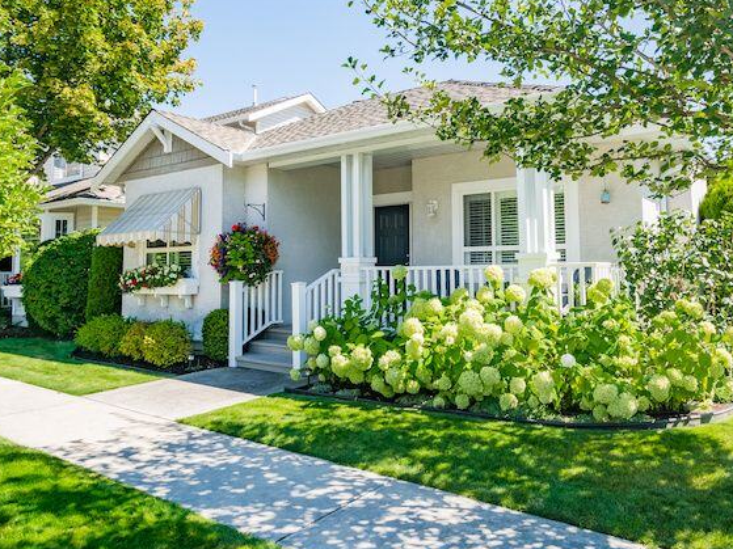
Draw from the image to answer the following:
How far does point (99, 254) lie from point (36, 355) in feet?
9.12

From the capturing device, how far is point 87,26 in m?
15.4

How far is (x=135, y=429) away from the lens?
7783 mm

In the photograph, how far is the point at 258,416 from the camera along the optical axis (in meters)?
8.10

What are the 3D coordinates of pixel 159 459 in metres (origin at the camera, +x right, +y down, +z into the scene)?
(-2.20, 1.95, 6.56)

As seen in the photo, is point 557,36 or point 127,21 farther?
point 127,21

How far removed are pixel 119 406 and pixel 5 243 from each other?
297cm

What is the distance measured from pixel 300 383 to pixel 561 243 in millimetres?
5869

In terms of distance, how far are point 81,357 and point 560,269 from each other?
34.8 ft

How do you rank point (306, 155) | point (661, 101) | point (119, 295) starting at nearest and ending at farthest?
point (661, 101), point (306, 155), point (119, 295)

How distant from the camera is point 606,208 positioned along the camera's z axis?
11.0m

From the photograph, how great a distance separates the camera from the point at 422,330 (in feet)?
26.6

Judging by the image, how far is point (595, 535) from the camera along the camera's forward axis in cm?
442

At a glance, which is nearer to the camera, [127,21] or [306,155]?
[306,155]

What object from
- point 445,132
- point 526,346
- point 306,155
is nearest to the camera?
point 445,132

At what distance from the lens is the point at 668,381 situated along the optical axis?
6.52 metres

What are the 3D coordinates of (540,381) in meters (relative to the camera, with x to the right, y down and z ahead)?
(2.10, 1.26, 6.86)

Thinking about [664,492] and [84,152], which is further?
[84,152]

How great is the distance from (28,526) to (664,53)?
6.07 metres

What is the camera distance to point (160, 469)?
6222mm

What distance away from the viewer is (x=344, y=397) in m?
8.90

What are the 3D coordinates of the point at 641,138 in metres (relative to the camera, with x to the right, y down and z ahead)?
(4.87, -2.42, 9.61)

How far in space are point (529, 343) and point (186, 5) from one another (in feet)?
57.7
